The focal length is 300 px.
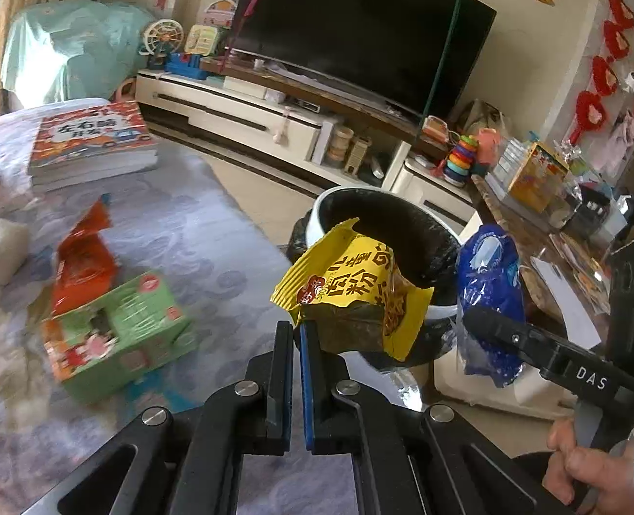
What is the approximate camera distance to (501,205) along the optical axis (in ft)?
2.649

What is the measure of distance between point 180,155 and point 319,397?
37.6 cm

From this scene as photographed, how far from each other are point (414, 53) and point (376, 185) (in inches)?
25.68

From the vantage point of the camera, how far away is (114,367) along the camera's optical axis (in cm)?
12.6

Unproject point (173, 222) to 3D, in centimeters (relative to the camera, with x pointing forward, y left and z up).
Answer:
(26.7, 13.4, 3.3)

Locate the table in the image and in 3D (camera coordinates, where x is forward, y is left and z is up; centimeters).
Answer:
(205, 222), at (28.0, 10.5, 3.3)

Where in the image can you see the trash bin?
(389, 231)

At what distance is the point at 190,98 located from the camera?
127.7cm

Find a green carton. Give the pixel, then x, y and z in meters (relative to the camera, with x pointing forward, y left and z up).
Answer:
[116,334], at (0.129, 0.100, -0.039)

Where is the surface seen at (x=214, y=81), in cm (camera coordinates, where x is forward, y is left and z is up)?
(127.4, 48.5, 85.8)

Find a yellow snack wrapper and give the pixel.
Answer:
(352, 289)

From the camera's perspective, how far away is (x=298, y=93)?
1192 millimetres

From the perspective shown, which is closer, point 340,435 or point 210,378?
point 340,435

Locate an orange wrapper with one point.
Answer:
[82, 255]

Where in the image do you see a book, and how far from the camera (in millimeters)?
(90, 144), 258 millimeters

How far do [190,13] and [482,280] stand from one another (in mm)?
2030

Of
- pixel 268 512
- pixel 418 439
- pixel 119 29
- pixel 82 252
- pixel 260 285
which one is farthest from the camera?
pixel 119 29

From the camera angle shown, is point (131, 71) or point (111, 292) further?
point (131, 71)

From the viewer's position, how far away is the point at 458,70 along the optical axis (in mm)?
1071

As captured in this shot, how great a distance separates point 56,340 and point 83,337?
0.017 metres

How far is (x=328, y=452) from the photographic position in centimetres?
6.7

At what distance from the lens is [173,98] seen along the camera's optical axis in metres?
1.292

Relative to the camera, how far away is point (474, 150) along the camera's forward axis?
3.819ft
